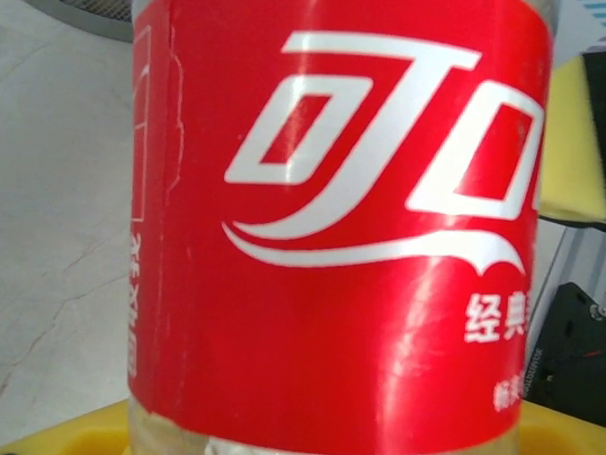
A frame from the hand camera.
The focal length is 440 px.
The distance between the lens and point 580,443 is 2.5 inches.
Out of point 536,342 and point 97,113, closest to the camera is point 97,113.
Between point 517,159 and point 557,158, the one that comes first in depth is point 517,159.
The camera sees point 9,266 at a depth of 8.6 inches.
